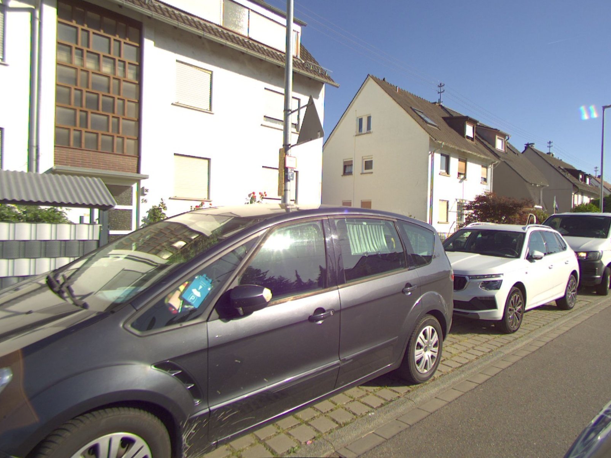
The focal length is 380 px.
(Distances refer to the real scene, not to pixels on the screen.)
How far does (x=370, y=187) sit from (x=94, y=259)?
22338 millimetres

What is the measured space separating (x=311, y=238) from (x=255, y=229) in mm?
644

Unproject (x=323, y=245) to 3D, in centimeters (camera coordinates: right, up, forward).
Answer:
(13, -12, 283)

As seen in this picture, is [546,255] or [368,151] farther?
[368,151]

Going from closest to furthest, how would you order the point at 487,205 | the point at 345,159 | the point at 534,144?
the point at 487,205 < the point at 345,159 < the point at 534,144

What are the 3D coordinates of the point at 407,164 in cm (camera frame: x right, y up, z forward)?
(598, 365, 2219)

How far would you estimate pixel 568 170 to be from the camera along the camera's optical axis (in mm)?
41843

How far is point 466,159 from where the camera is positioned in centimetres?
2409

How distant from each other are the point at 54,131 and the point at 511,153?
30127 millimetres

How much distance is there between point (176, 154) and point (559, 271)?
10156mm

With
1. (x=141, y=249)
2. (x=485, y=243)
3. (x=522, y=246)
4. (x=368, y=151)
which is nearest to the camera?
(x=141, y=249)

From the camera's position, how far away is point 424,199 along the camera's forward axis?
21.4m

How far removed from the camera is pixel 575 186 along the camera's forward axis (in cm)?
4026

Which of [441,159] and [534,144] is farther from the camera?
[534,144]

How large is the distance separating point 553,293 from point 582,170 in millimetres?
48973

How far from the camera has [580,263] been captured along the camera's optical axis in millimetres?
7184

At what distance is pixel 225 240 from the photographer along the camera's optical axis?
2309 mm

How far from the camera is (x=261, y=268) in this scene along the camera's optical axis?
4318 millimetres

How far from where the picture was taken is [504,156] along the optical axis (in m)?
26.7

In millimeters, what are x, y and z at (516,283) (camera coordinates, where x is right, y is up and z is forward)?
(3040, -760, 5468)

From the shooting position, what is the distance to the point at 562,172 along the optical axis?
4116 centimetres

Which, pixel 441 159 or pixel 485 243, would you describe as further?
pixel 441 159

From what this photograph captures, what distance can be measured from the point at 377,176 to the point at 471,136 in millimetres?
8539
